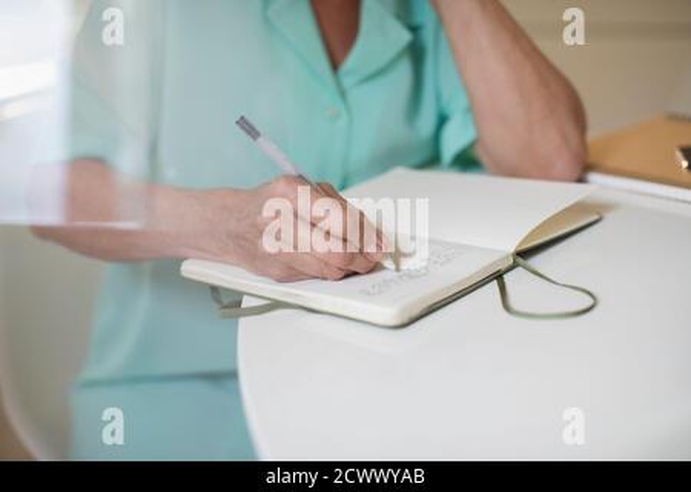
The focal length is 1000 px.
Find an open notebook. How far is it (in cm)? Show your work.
Pixel: (452, 246)
Endpoints: (188, 277), (590, 191)
Apparent size = sqrt((590 - 188)**2 + (277 - 191)**2) = 411 px
Physical size ~ 25.2 cm
Distance from the camera = focal length * physical size / apparent size = 1000 * 25.2 / 411 = 61.3 cm
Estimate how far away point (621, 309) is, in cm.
56.2
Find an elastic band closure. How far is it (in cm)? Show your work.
Pixel: (550, 280)
Endpoints: (496, 283), (593, 308)
Apparent size = sqrt((593 - 496)**2 + (308 - 283)**2) = 100 px
Physical size ~ 5.9 cm
Distance from the camera = focal length * physical size / apparent size = 1000 * 5.9 / 100 = 59.0 cm
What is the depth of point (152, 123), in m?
0.695
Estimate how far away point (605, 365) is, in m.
0.514
